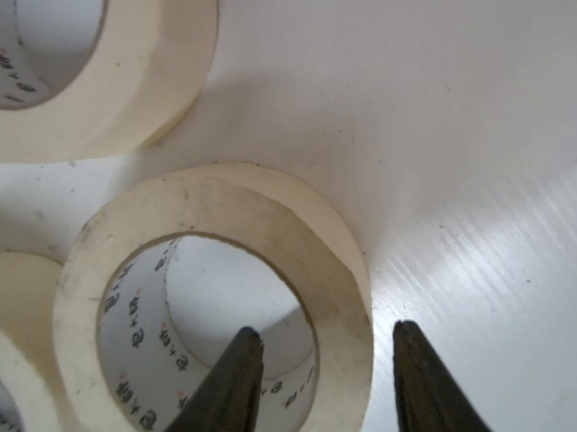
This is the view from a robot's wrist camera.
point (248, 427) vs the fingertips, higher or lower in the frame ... Lower.
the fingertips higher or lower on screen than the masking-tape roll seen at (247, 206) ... Lower.
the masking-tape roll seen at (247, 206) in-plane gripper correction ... Left 2.7 centimetres and up 3.9 centimetres.
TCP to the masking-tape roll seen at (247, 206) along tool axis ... 1.6 centimetres.
